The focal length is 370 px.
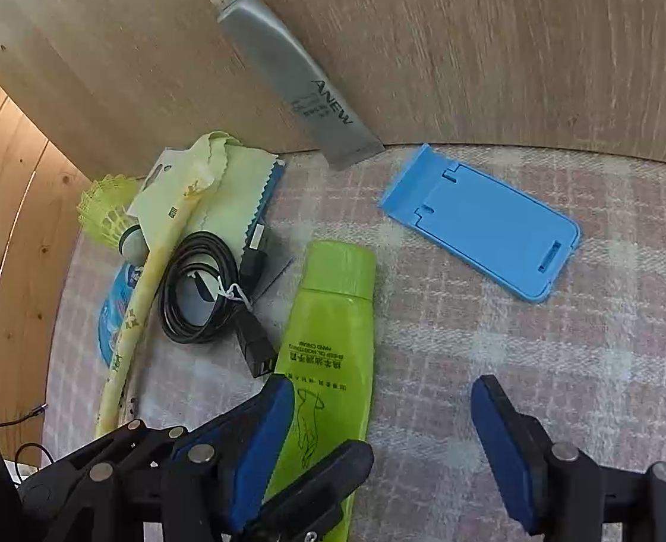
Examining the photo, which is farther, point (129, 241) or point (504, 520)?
point (129, 241)

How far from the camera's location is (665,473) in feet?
0.153

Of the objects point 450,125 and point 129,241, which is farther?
point 129,241

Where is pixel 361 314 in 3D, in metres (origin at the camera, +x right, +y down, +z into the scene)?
(0.010, 0.016, 0.133)

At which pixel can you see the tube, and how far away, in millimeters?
[333,318], 134 millimeters

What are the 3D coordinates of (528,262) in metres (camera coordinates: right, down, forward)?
(0.069, -0.003, 0.117)

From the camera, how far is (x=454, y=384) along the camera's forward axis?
121 mm

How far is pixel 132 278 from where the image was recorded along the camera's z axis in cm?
24.5

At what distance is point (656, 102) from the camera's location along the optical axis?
8.0 centimetres

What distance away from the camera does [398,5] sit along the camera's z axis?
0.099 m

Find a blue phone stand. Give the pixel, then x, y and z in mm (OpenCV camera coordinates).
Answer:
[482,228], at (56, -16, 130)

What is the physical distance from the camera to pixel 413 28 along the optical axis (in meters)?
0.105

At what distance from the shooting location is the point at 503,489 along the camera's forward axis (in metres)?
0.072

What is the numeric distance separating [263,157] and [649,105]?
0.191 meters

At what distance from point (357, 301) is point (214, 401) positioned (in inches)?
3.94

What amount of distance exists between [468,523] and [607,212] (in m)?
0.128

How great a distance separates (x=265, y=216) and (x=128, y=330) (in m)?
0.108

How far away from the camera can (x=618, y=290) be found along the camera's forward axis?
0.100 meters

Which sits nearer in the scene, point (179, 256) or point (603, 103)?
point (603, 103)
